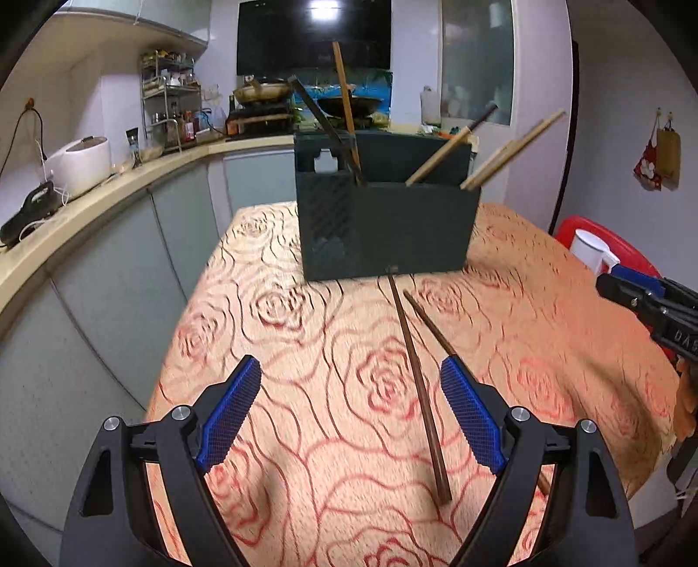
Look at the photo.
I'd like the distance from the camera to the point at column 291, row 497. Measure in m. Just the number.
0.127
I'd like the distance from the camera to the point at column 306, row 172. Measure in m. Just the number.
0.238
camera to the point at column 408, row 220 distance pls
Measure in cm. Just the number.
27.8
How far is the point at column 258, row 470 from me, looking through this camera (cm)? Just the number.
14.0
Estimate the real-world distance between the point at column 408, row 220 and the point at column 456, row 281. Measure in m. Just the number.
0.101
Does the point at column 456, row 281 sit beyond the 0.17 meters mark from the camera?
yep
